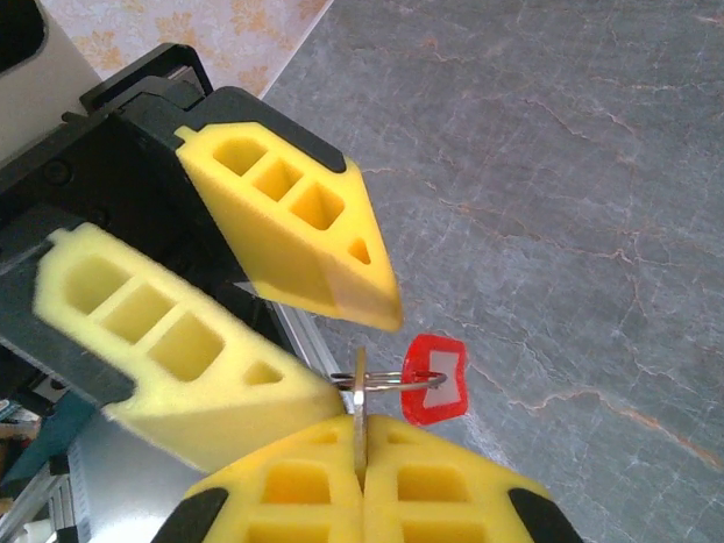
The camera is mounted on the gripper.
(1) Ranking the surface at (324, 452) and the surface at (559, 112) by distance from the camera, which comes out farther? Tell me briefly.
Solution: The surface at (559, 112) sits farther back.
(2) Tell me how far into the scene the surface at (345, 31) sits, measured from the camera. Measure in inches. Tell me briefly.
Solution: Roughly 20.3 inches from the viewpoint.
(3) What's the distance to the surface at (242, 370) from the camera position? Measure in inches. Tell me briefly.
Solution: Looks like 3.3 inches.
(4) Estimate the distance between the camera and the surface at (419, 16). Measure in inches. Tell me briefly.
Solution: Looks like 17.8 inches.
